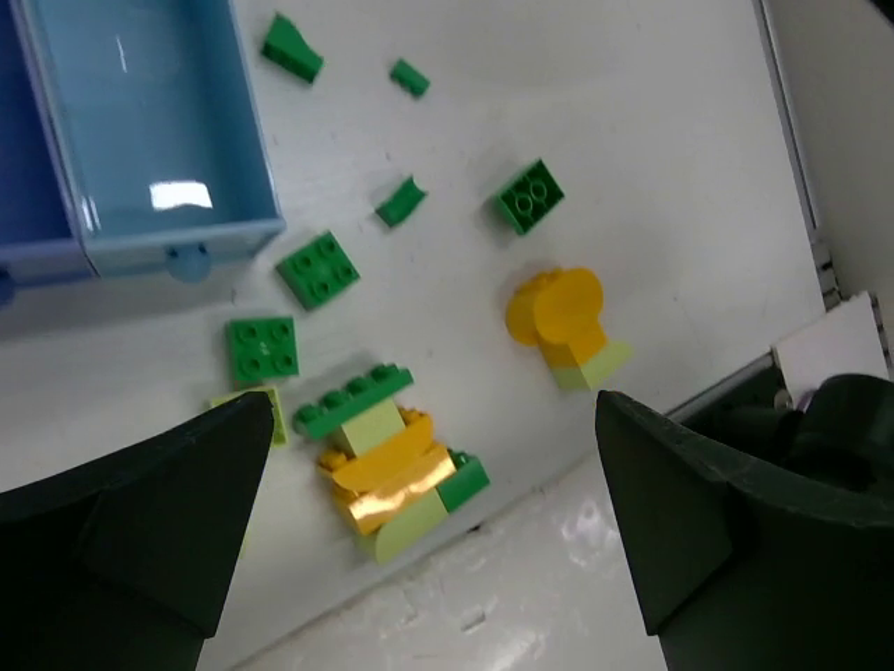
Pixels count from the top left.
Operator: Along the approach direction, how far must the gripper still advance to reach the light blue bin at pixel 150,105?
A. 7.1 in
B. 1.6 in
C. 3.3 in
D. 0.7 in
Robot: A. 7.1 in
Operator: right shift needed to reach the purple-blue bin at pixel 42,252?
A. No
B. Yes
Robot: A. No
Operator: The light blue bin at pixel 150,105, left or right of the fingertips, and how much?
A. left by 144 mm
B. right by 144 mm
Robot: A. left by 144 mm
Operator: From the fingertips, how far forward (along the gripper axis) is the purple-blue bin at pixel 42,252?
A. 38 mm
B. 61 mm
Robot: B. 61 mm
